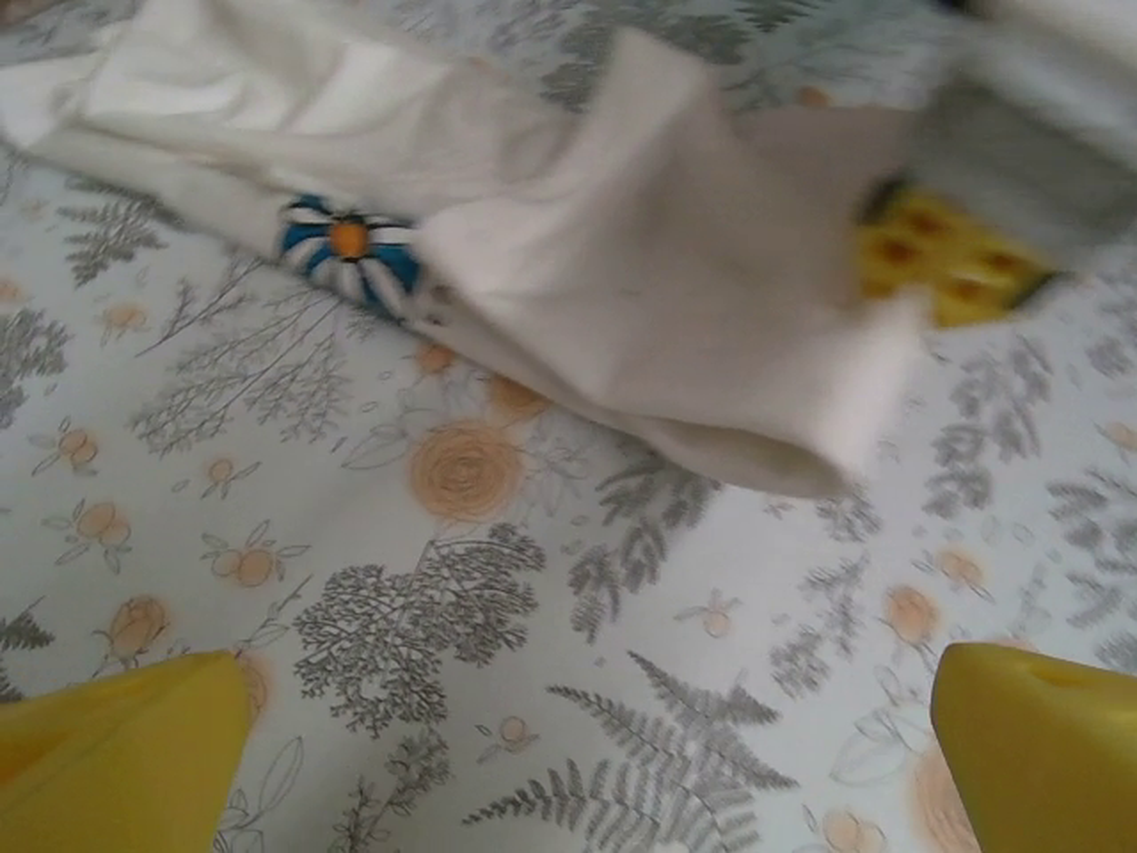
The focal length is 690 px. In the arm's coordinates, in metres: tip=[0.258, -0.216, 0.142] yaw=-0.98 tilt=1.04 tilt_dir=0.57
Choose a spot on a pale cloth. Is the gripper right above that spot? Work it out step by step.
Pale cloth: pixel (642, 258)
Going straight down, the gripper lands at: (571, 790)
Gap right in the picture ~ 0.028 m
Gap up in the picture ~ 0.176 m
Picture right, in the arm's axes = (cos(yaw), sin(yaw)) = (cos(-0.98), sin(-0.98)) = (0.557, -0.830)
Picture up, in the arm's axes = (-sin(yaw), cos(yaw)) = (0.830, 0.557)
Move = gap right * picture right + gap up * picture up = 0.028 * (0.557, -0.830) + 0.176 * (0.830, 0.557) = (0.162, 0.075) m
Target = tip + move = (0.258, -0.216) + (0.162, 0.075) = (0.420, -0.141) m
Distance to move = sqrt(0.162**2 + 0.075**2) = 0.179 m
Lined up (within 0.02 m)? 0.179 >= 0.02, so no
